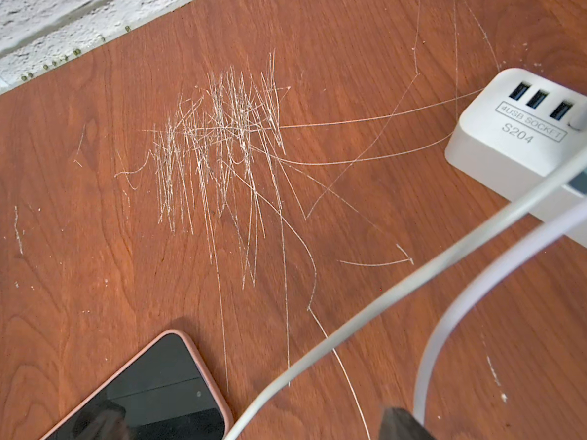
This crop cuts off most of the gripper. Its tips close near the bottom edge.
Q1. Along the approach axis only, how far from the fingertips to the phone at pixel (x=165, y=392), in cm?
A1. Around 8.7 centimetres

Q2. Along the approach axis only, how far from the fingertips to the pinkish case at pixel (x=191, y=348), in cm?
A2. Around 9.7 centimetres

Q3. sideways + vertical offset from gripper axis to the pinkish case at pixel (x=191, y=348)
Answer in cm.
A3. Left: 4.2 centimetres, down: 6.3 centimetres

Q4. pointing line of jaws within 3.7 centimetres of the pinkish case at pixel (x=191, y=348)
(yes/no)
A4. No

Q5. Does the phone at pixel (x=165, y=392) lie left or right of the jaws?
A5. Left

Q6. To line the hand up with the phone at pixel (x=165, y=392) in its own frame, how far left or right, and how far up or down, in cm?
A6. Left: 5.9 centimetres, down: 8.9 centimetres

